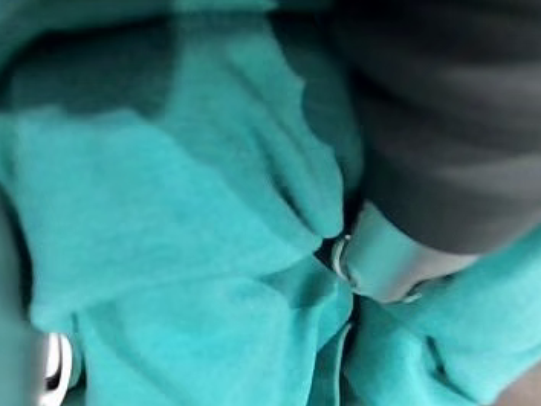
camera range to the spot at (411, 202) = 7.9 cm.
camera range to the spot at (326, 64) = 7.6 cm.
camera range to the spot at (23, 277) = 9.2 cm.
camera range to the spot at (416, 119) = 7.0 cm.
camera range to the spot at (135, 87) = 7.2 cm.
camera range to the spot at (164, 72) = 7.2 cm.
